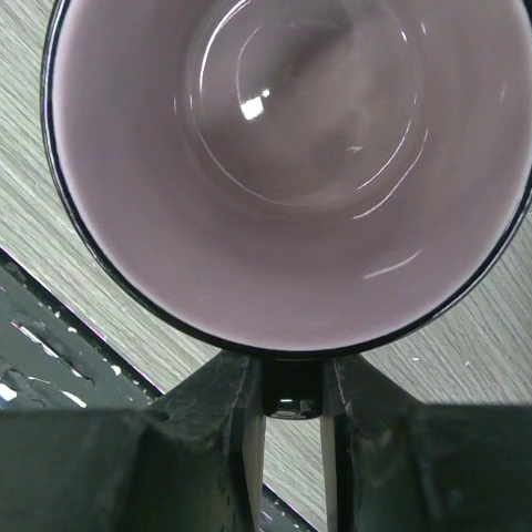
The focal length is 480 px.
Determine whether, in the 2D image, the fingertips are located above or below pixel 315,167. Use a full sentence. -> In the 2D image, the fingertips are below pixel 315,167.
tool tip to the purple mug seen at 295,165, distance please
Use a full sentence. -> The distance separating the purple mug seen at 295,165 from the fingertips is 2.3 in.
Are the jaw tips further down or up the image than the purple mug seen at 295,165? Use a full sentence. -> In the image, the jaw tips appear further down.
